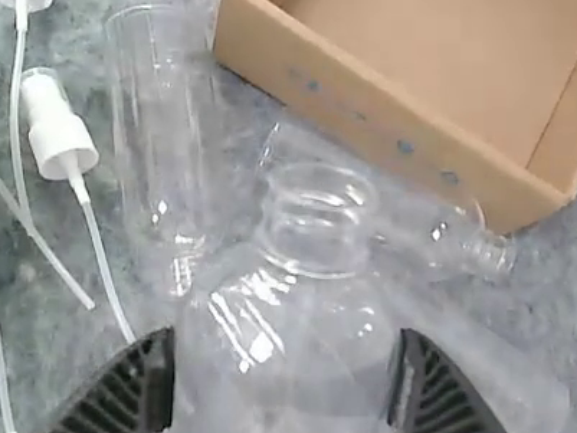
**I'd like to know how much farther the point at 471,104 is than the point at 177,252 from where the camera is. I need it in millimeters. No need to be exact. Don't use digits.**
Seventy-four millimetres.

**What distance is the point at 169,317 from the camera at (millimeters)? No need to be exact. Don't use digits.**
Two hundred eighty-nine millimetres.

**Distance, the point at 471,104 to the point at 84,194 (millimeters)? No need to be exact. Don't use digits.**
Two hundred nineteen millimetres.

**Report the point-to-point distance between the point at 169,317 and the point at 177,252. I need it in millimeters. No need to be exact. Don't use digits.**
Thirty-one millimetres.

